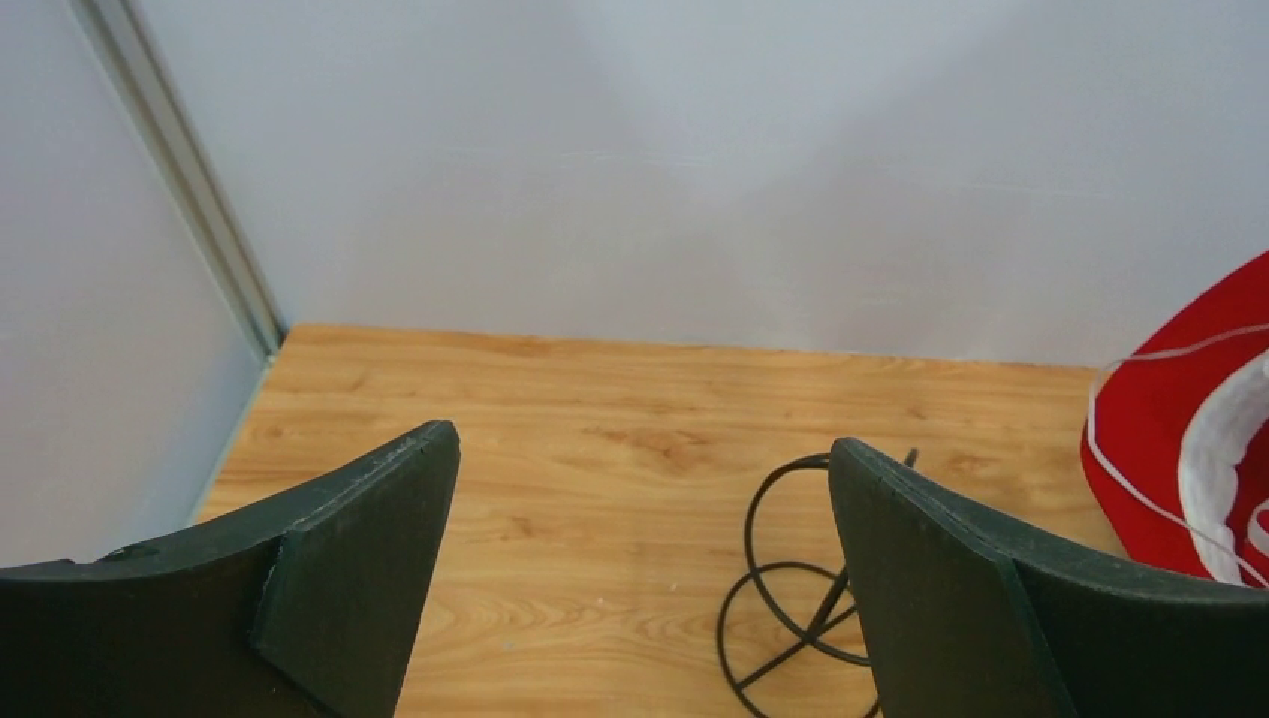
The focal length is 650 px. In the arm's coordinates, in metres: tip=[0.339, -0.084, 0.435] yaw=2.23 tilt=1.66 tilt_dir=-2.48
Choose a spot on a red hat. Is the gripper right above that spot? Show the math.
Red hat: at (1178, 410)
Spot straight below the gripper: below the image
Gap right in the image ≈ 0.338 m
Gap up in the image ≈ 0.170 m
Image right, in the arm's axes = (cos(yaw), sin(yaw)) = (cos(2.23), sin(2.23)) = (-0.612, 0.790)
Image up, in the arm's axes = (-sin(yaw), cos(yaw)) = (-0.790, -0.612)
Move = gap right · image right + gap up · image up = 0.338 · (-0.612, 0.790) + 0.170 · (-0.790, -0.612) = (-0.341, 0.163) m
Target = tip + move = (0.339, -0.084) + (-0.341, 0.163) = (-0.002, 0.079) m
Length of the move = √((-0.341)² + 0.163²) = 0.378 m
Lined up (within 0.02 m)? 0.378 ≥ 0.02, so no
